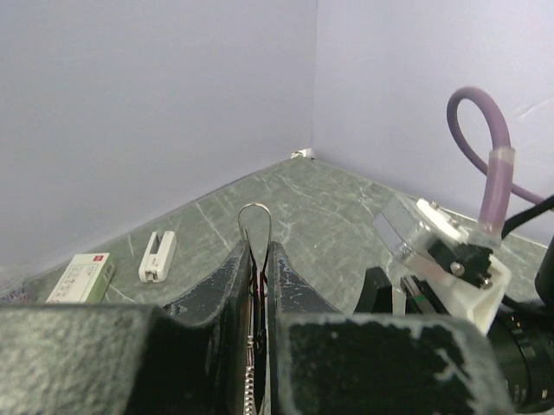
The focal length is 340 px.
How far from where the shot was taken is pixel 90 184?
570 millimetres

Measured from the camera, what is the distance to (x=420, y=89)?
0.67 metres

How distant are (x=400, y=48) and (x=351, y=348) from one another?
750mm

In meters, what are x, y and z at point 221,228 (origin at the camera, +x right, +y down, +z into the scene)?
(-0.102, 0.035, 0.633)

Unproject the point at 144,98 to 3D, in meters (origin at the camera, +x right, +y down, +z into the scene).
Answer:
(-0.224, -0.189, 0.575)

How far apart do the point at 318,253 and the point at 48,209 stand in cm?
44.4

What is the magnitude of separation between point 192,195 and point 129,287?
269 mm

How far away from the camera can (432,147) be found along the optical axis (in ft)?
2.29

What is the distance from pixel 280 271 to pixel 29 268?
0.60 meters

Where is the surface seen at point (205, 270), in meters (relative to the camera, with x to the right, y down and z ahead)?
(-0.113, 0.096, 0.541)

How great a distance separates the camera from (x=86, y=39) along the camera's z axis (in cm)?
48.1

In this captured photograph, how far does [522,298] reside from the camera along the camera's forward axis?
18.79 inches

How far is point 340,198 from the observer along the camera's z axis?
0.71 metres

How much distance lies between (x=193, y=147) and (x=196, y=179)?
7.3 cm

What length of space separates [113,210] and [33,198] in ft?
0.43

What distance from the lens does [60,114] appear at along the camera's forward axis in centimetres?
49.6

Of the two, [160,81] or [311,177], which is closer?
[160,81]

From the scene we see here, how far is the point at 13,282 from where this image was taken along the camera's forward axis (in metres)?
0.46

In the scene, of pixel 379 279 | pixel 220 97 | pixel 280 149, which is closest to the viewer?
pixel 379 279

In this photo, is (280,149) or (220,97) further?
(280,149)

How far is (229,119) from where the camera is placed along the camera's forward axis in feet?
2.36

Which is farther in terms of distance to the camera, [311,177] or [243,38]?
[311,177]

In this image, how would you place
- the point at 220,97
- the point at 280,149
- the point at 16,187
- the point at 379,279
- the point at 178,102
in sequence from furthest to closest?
the point at 280,149 → the point at 220,97 → the point at 178,102 → the point at 16,187 → the point at 379,279
